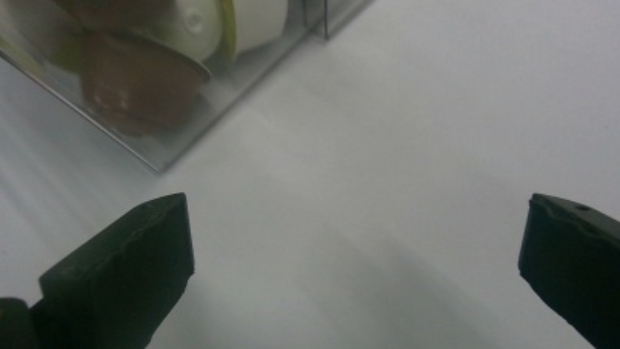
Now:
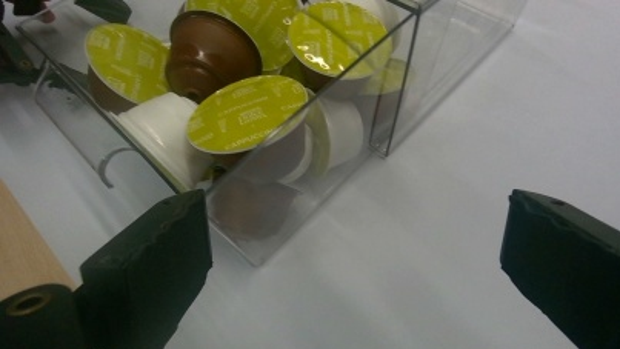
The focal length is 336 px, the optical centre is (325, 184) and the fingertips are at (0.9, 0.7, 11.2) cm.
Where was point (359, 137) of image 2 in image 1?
[279, 6]
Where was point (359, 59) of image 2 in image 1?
out of view
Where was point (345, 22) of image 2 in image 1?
out of view
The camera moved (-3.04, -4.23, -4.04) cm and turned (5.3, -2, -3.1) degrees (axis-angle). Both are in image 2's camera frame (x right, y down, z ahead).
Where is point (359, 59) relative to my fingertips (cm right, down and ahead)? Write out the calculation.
In image 1: out of view, so can't triangulate
Depth ≈ 13.5 cm
Right of the camera = (x − centre x) × depth ÷ focal length = (359 − 325) × 13.5 ÷ 336 = 1.4 cm
Down from the camera = (y − centre y) × depth ÷ focal length = (59 − 184) × 13.5 ÷ 336 = -5.0 cm
From the fingertips = (right, down, depth) − fingertips = (1.4, -5.0, 13.5) − (0.9, 0.7, 11.2) = (0.5, -5.7, 2.3) cm
Between the fingers? no
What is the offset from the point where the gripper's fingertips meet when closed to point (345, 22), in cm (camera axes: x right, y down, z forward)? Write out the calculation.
In image 1: out of view, so can't triangulate
Depth ≈ 17.5 cm
Right of the camera = (x − centre x) × depth ÷ focal length = (345 − 325) × 17.5 ÷ 336 = 1.0 cm
Down from the camera = (y − centre y) × depth ÷ focal length = (22 − 184) × 17.5 ÷ 336 = -8.4 cm
From the fingertips = (right, down, depth) − fingertips = (1.0, -8.4, 17.5) − (0.9, 0.7, 11.2) = (0.1, -9.1, 6.3) cm
Between the fingers? no
